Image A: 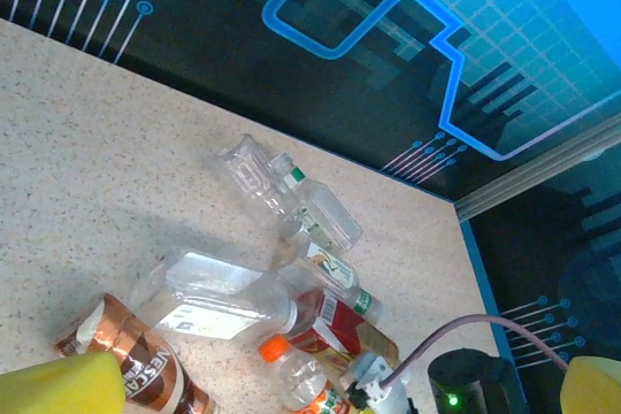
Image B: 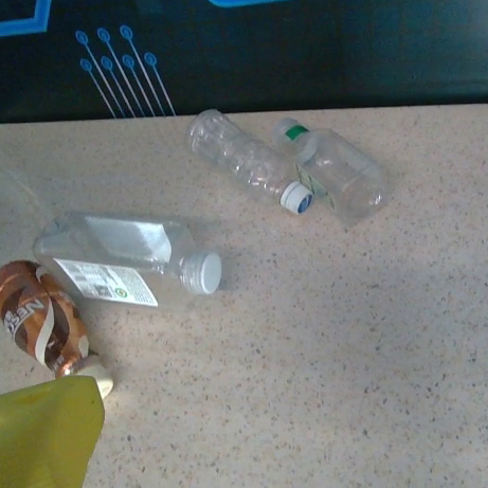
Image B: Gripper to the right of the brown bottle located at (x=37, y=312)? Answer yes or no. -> yes
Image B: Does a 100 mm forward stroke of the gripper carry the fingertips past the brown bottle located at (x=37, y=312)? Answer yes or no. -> no
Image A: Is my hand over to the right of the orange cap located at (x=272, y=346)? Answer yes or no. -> yes
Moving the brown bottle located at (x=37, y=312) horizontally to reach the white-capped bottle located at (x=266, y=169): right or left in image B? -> right
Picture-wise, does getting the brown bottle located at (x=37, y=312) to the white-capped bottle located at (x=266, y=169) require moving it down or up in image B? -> up
